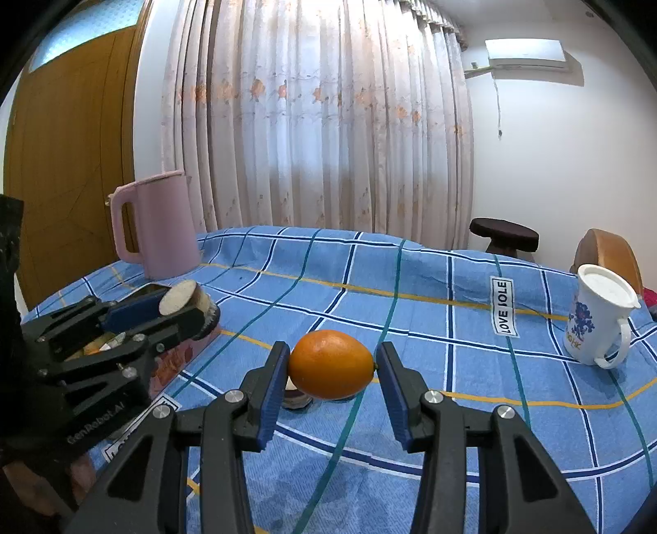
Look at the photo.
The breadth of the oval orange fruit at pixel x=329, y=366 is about 4 centimeters.
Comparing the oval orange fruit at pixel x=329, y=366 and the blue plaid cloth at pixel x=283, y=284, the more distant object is the blue plaid cloth.
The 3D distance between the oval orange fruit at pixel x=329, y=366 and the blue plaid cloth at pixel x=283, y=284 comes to 30 centimeters.
